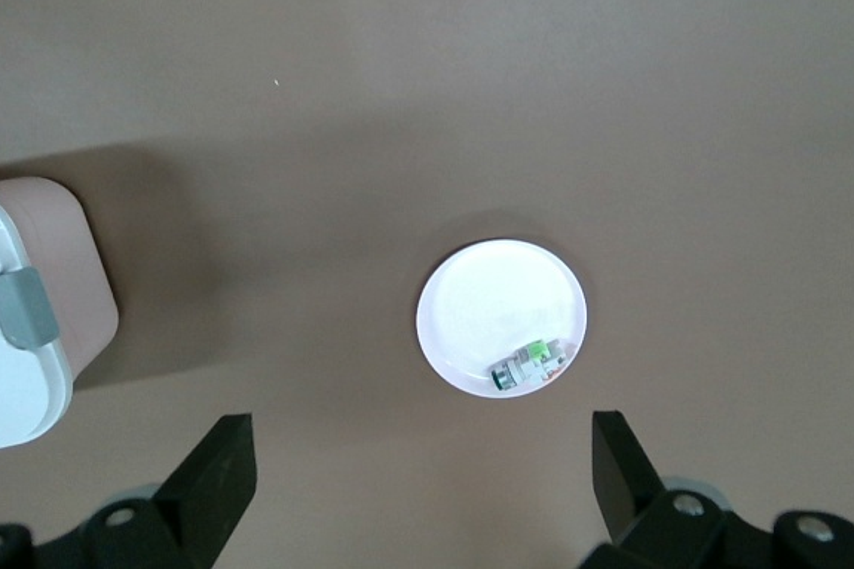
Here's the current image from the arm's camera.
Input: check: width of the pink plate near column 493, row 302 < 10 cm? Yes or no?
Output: No.
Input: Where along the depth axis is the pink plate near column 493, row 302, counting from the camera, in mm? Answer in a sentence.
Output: The pink plate near column 493, row 302 lies at roughly 632 mm from the camera.
